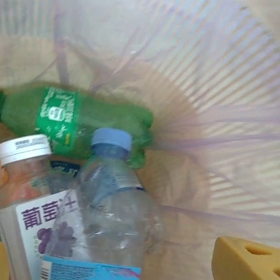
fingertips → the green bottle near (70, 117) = 16.9 cm
